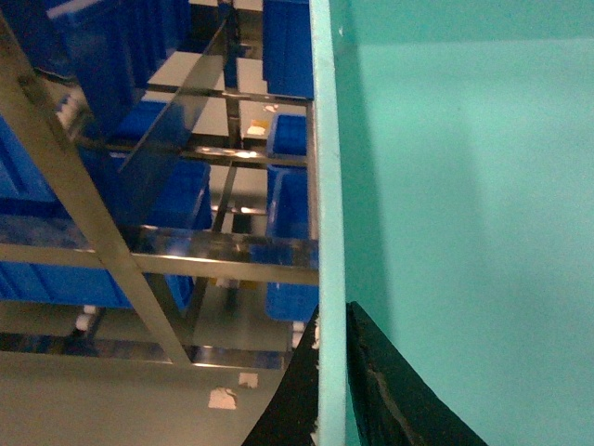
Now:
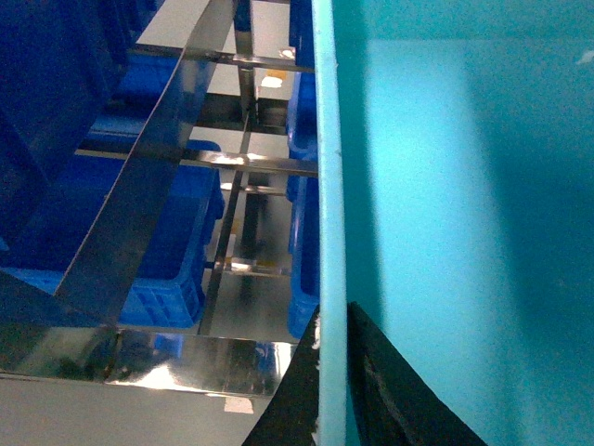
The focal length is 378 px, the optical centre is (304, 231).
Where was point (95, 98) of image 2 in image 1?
[122, 106]
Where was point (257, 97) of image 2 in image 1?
[243, 137]
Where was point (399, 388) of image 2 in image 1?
on the gripper
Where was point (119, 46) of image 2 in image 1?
[140, 76]
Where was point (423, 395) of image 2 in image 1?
on the gripper
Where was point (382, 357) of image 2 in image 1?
on the gripper
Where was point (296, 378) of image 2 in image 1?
on the gripper
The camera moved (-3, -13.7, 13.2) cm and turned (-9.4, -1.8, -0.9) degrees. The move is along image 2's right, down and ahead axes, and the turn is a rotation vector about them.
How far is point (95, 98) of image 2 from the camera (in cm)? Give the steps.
In image 1: (122, 106)
Lens distortion: small
Without the rotation = (122, 106) rotated by (9.4, 1.8, 0.9) degrees = (127, 32)
Disparity in y = 32 - 98 = -66 px
Pixels from centre = 32 - 231 = -199 px
Depth = (focal length · move down - pixels from centre · move ahead) / disparity = (378 · (-13.7) - (-199) · 13.2) / (-66) = (-5178.6 - (-2626.8)) / (-66) = -2551.8 / (-66) = 38.7 cm
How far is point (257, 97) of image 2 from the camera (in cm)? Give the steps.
In image 1: (243, 137)
Lens distortion: small
Without the rotation = (243, 137) rotated by (9.4, 1.8, 0.9) degrees = (254, 67)
Disparity in y = 67 - 97 = -30 px
Pixels from centre = 67 - 231 = -164 px
Depth = (focal length · move down - pixels from centre · move ahead) / disparity = (378 · (-13.7) - (-164) · 13.2) / (-30) = (-5178.6 - (-2164.8)) / (-30) = -3013.8 / (-30) = 100.5 cm
